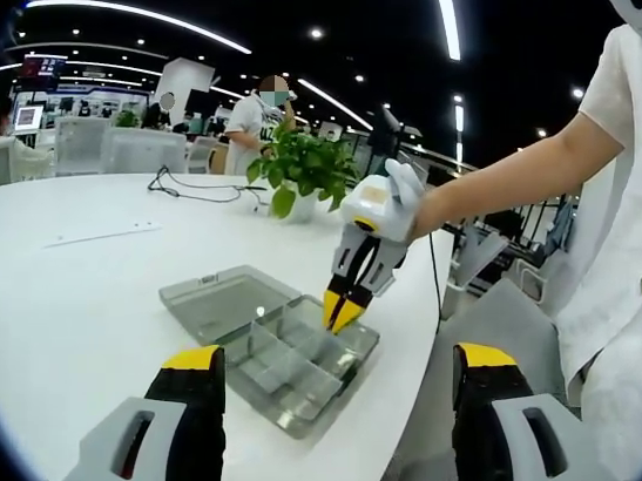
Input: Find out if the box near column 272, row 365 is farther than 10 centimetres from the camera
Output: yes
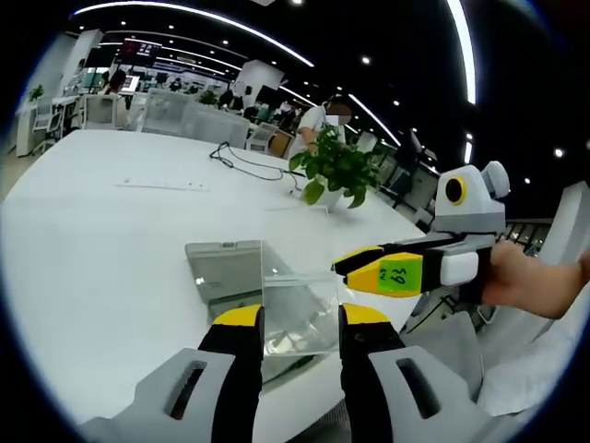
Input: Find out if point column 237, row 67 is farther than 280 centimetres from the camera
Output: yes
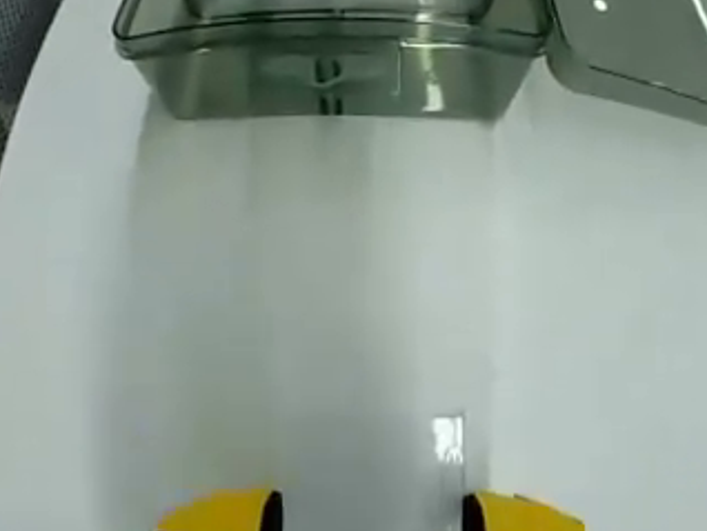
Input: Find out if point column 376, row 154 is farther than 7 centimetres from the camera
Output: yes
